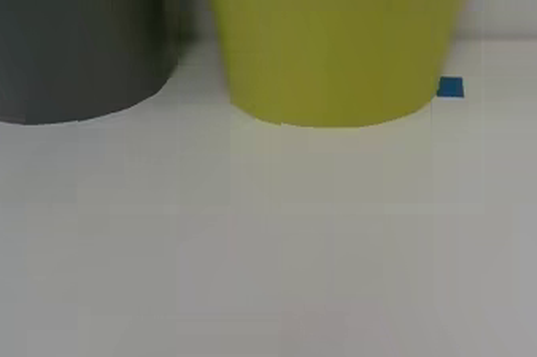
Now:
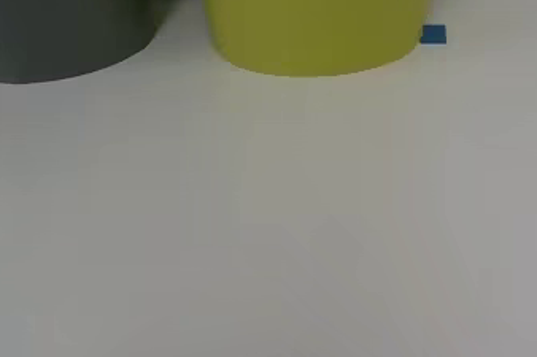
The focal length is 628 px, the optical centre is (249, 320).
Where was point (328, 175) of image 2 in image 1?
[340, 234]
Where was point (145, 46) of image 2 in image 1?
[158, 91]
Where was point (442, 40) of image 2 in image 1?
[459, 94]
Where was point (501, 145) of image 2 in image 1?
[520, 207]
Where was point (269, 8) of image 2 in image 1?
[284, 58]
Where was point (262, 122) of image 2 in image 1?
[274, 174]
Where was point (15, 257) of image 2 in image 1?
[11, 312]
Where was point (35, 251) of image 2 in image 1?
[33, 306]
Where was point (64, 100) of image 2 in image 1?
[73, 143]
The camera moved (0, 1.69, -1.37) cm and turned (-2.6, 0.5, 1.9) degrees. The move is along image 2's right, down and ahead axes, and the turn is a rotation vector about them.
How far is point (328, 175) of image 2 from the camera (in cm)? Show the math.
In image 1: (340, 234)
Lens distortion: small
With the camera's turn undone = (340, 234) rotated by (2.6, -0.5, -1.9) degrees = (332, 202)
Parallax in y = 202 - 175 = 27 px
Pixels from centre = 202 - 320 = -118 px
Depth = (focal length · move down - pixels from centre · move ahead) / parallax = (628 · 1.69 - (-118) · (-1.37)) / 27 = (1061.32 - 161.66) / 27 = 899.66 / 27 = 33.3 cm
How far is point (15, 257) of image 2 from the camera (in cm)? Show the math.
In image 1: (11, 312)
Lens distortion: small
With the camera's turn undone = (11, 312) rotated by (2.6, -0.5, -1.9) degrees = (4, 291)
Parallax in y = 291 - 257 = 34 px
Pixels from centre = 291 - 320 = -29 px
Depth = (focal length · move down - pixels from centre · move ahead) / parallax = (628 · 1.69 - (-29) · (-1.37)) / 34 = (1061.32 - 39.73) / 34 = 1021.59 / 34 = 30.0 cm
